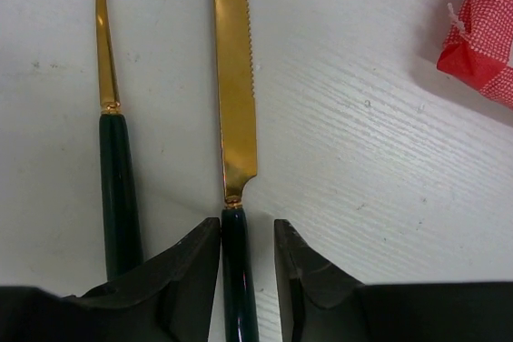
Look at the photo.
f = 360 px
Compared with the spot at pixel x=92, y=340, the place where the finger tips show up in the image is higher.
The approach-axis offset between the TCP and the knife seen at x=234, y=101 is 4 cm.
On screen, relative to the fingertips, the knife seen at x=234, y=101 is higher.
